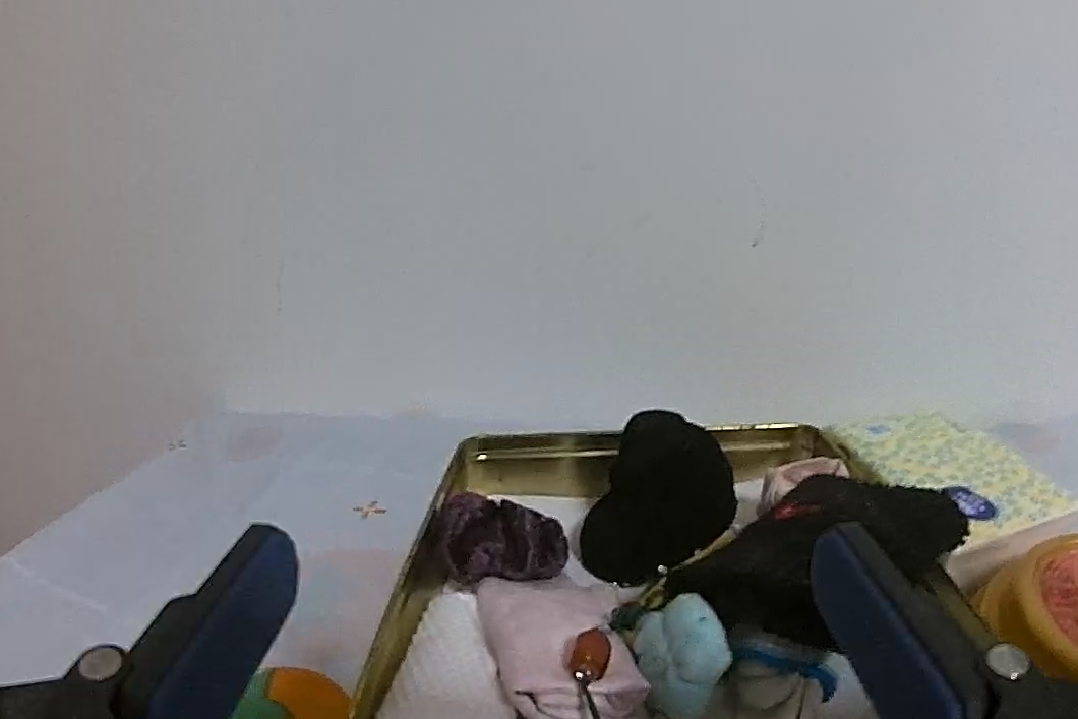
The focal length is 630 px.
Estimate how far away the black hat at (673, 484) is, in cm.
26.6
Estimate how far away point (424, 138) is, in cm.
39.9
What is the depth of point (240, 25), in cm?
38.8
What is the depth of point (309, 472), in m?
0.387
